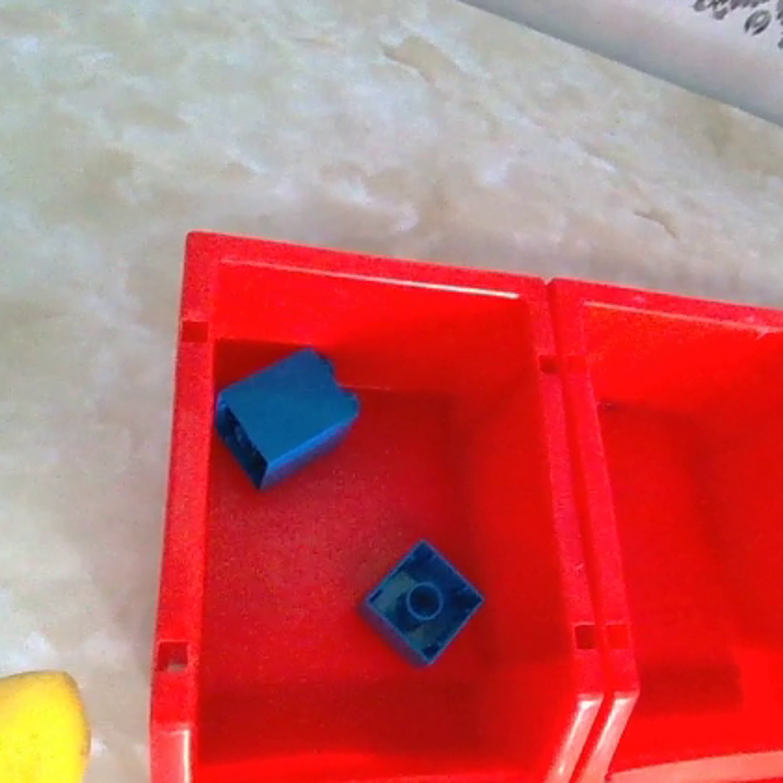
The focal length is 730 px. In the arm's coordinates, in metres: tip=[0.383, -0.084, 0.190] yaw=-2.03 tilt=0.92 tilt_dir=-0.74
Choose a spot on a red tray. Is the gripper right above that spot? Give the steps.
Red tray: at (300, 739)
Going straight down, the gripper lands at: (267, 748)
Error right in the picture ≈ 0.011 m
Error up in the picture ≈ 0.003 m
Picture right, in the arm's axes = (cos(yaw), sin(yaw)) = (cos(-2.03), sin(-2.03)) = (-0.443, -0.896)
Picture up, in the arm's axes = (-sin(yaw), cos(yaw)) = (0.896, -0.443)
Move = error right × picture right + error up × picture up = 0.011 × (-0.443, -0.896) + 0.003 × (0.896, -0.443) = (-0.002, -0.011) m
New position = tip + move = (0.383, -0.084) + (-0.002, -0.011) = (0.381, -0.095) m
Distance to move = √((-0.002)² + (-0.011)²) = 0.011 m
Lined up (within 0.02 m)? 0.011 < 0.02, so yes
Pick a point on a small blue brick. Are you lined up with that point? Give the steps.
Small blue brick: at (279, 417)
Going straight down, the gripper lands at: (267, 748)
Error right in the picture ≈ -0.011 m
Error up in the picture ≈ 0.105 m
Picture right, in the arm's axes = (cos(yaw), sin(yaw)) = (cos(-2.03), sin(-2.03)) = (-0.443, -0.896)
Picture up, in the arm's axes = (-sin(yaw), cos(yaw)) = (0.896, -0.443)
Move = error right × picture right + error up × picture up = -0.011 × (-0.443, -0.896) + 0.105 × (0.896, -0.443) = (0.099, -0.037) m
New position = tip + move = (0.383, -0.084) + (0.099, -0.037) = (0.482, -0.121) m
Distance to move = √(0.099² + (-0.037)²) = 0.106 m
Lined up (within 0.02 m)? 0.106 ≥ 0.02, so no
